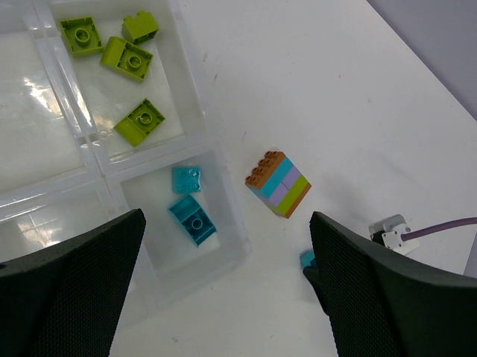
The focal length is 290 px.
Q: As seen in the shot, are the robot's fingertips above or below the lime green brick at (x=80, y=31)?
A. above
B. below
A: B
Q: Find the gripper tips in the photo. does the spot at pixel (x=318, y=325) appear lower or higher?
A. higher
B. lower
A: B
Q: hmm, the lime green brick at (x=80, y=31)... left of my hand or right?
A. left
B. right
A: A
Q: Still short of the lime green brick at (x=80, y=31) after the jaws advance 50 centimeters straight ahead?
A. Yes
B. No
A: B
